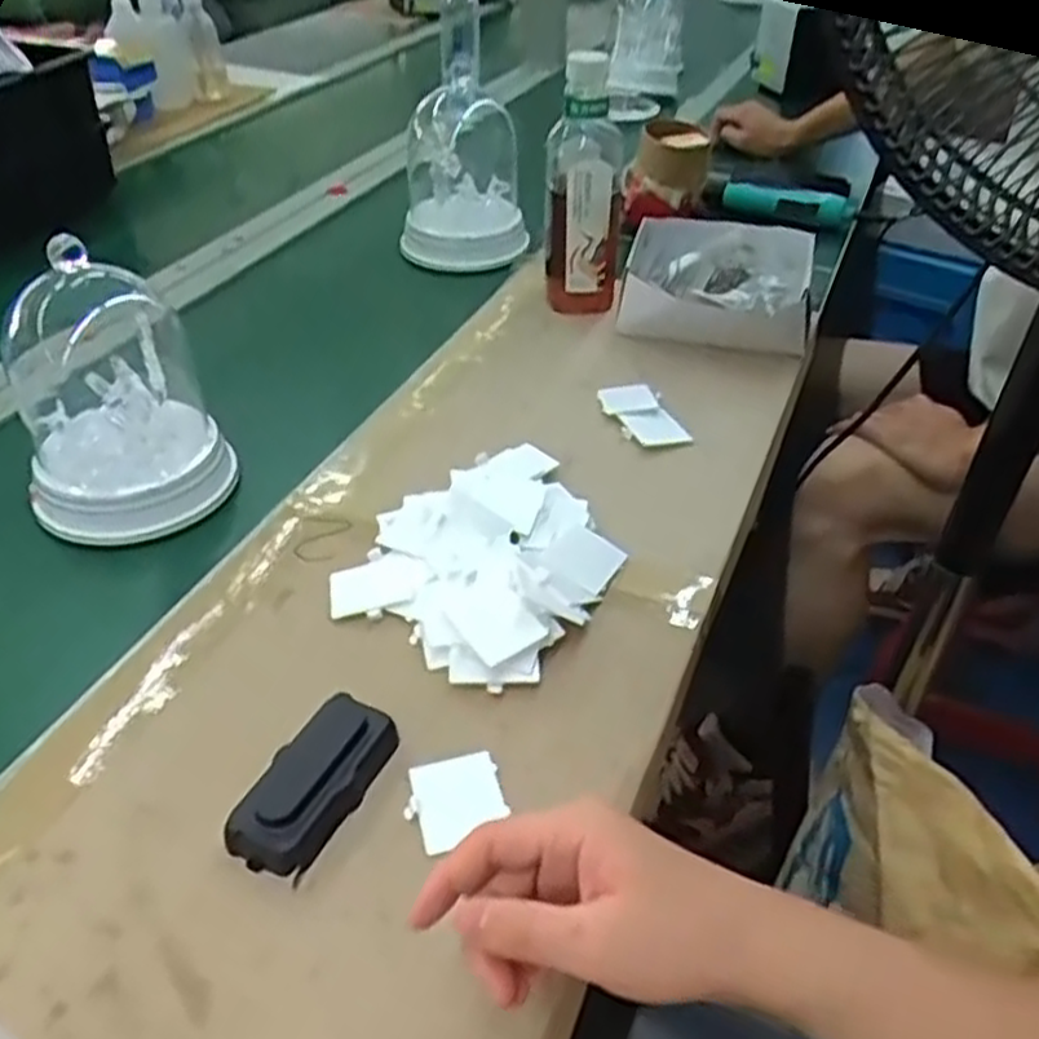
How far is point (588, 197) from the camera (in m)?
0.899
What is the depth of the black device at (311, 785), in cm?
51.0
